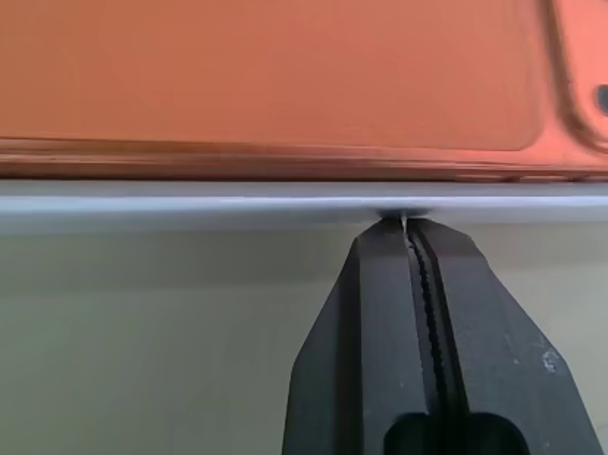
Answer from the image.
deeper of the spot at (338,182) and the spot at (323,338)	spot at (338,182)
depth reading for the spot at (448,386) (mm)	61
measured depth of the spot at (90,187) (mm)	84
Euclidean distance the spot at (525,382) to the spot at (250,6) (mm)	70
camera proximity the spot at (525,382) vs the spot at (417,150)	spot at (525,382)
sensor-to-spot at (250,6) distance (mm)	93
